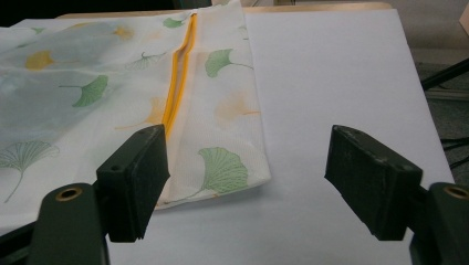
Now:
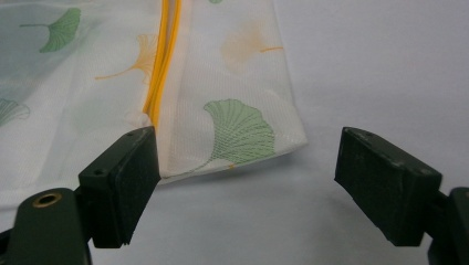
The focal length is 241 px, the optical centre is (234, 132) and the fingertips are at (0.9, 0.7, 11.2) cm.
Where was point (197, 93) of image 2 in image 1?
[194, 142]
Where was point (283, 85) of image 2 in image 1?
[258, 139]
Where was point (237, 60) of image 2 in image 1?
[225, 119]
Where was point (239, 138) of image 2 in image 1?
[222, 174]
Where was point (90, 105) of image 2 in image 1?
[108, 148]
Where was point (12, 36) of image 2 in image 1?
[51, 94]
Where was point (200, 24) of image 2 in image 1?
[200, 92]
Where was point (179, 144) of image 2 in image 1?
[179, 177]
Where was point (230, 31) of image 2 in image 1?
[222, 98]
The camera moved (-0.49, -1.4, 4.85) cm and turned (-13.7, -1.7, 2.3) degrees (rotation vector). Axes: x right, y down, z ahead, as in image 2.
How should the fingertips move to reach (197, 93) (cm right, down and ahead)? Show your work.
Same point in image 1: (194, 142)
Lens distortion: small
Corrected for the turn = (194, 142) rotated by (13.7, 1.7, -2.3) degrees = (200, 85)
Disparity in y = 85 − 93 = -8 px, too small to triangulate
Depth ≈ 15.8 cm
Right of the camera = (x − centre x) × depth ÷ focal length = (197 − 234) × 15.8 ÷ 241 = -2.4 cm
Down from the camera = (y − centre y) × depth ÷ focal length = (93 − 132) × 15.8 ÷ 241 = -2.6 cm
Offset = (right, down, depth) − fingertips = (-2.4, -2.6, 15.8) − (0.9, 0.7, 11.2) = (-3.3, -3.3, 4.6) cm
Between the fingers? no
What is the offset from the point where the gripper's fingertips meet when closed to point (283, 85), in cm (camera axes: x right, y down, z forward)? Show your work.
Same point in image 1: (258, 139)
Lens distortion: small
Corrected for the turn = (258, 139) rotated by (13.7, 1.7, -2.3) degrees = (265, 79)
Disparity in x = 265 − 283 = -18 px
Pixels from centre = 265 − 234 = 31 px
Depth = (focal length × move right − pixels from centre × move ahead) ÷ disparity = (241 × (-0.49) − 31 × 4.85) ÷ (-18) = (-118.09 − 150.35) ÷ (-18) = -268.44 ÷ (-18) = 14.9 cm
Right of the camera = (x − centre x) × depth ÷ focal length = (283 − 234) × 14.9 ÷ 241 = 3.0 cm
Down from the camera = (y − centre y) × depth ÷ focal length = (85 − 132) × 14.9 ÷ 241 = -2.9 cm
Offset = (right, down, depth) − fingertips = (3.0, -2.9, 14.9) − (0.9, 0.7, 11.2) = (2.1, -3.6, 3.7) cm
Between the fingers? no
